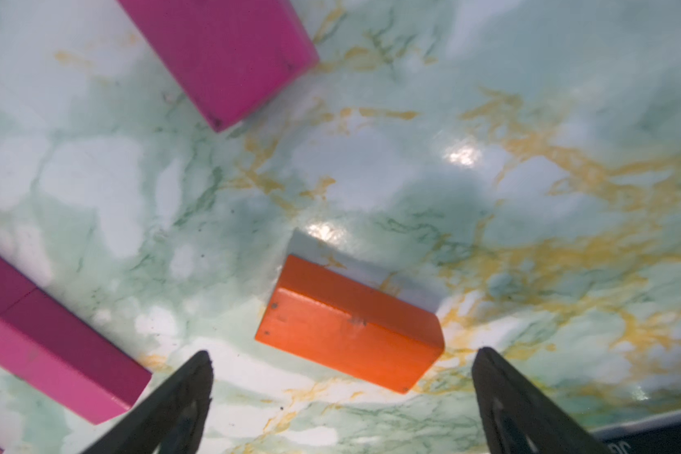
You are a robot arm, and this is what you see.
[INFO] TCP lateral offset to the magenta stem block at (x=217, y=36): Left by 1.0 in.
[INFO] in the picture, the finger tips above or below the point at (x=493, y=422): Above.
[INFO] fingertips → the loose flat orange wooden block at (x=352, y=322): 0.7 in.
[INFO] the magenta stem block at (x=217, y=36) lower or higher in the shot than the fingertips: Higher.
